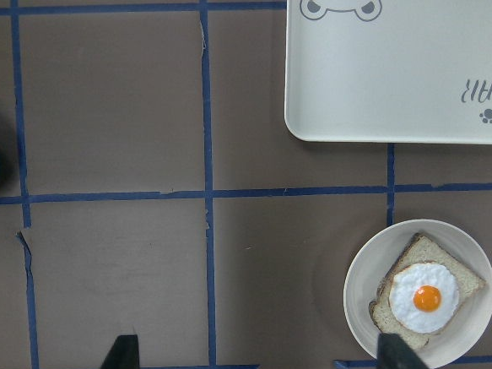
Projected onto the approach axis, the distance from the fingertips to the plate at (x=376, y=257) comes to fourteen inches.
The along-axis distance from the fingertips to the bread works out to thirteen inches.
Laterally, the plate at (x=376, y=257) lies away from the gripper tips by seven inches right.
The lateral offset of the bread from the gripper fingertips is nine inches right.
